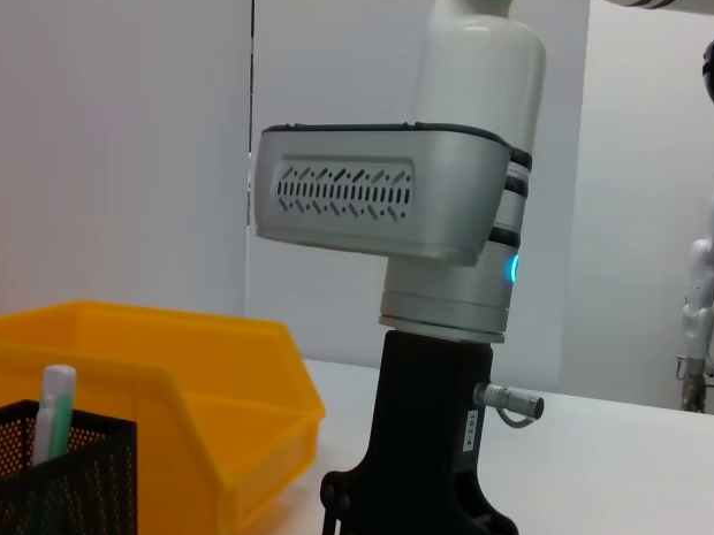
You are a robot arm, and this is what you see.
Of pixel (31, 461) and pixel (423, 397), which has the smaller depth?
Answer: pixel (423, 397)
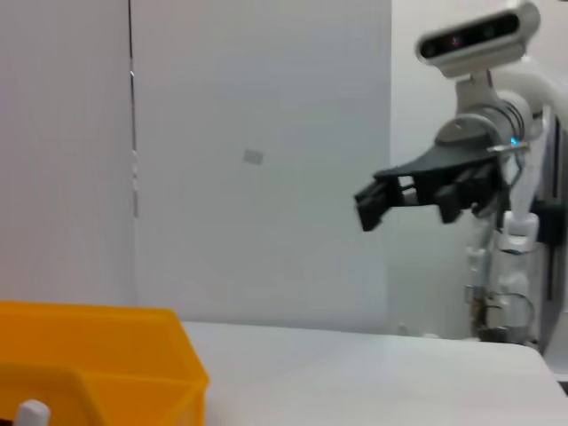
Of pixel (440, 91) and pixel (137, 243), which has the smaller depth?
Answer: pixel (137, 243)
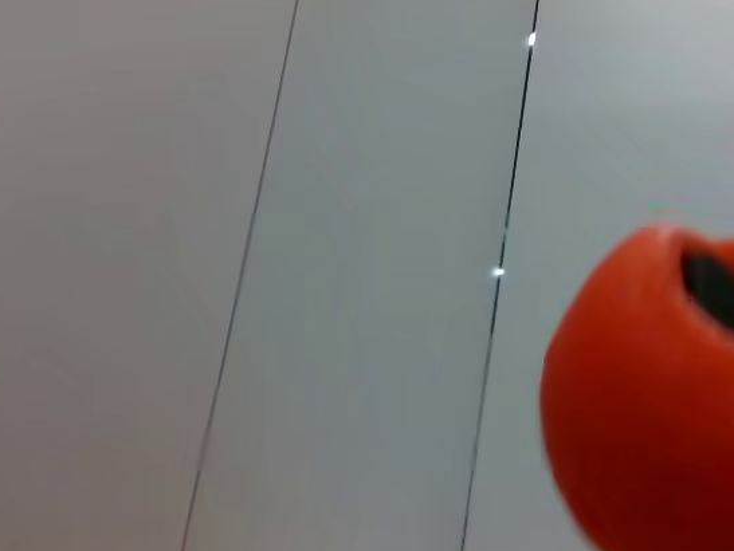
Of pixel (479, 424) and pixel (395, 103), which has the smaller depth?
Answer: pixel (395, 103)
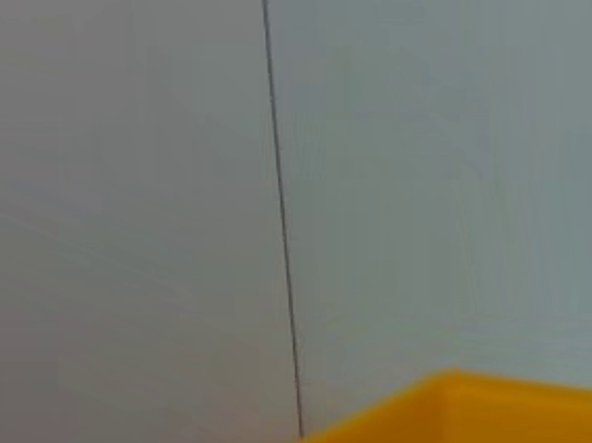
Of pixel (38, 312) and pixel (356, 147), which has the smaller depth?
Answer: pixel (38, 312)
